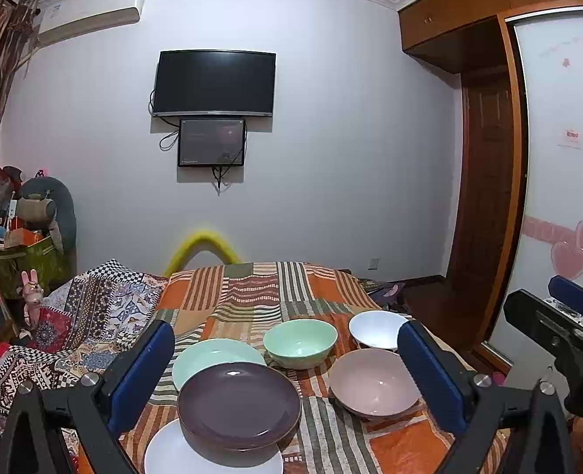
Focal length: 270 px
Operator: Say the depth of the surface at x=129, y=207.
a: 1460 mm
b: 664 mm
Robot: a
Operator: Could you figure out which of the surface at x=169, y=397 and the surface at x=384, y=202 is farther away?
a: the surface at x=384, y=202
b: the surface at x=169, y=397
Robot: a
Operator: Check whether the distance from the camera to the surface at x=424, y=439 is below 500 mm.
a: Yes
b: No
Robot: a
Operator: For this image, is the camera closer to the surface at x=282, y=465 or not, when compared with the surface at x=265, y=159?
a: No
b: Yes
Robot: b
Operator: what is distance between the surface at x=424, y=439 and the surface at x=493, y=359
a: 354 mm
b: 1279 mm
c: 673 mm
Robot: b
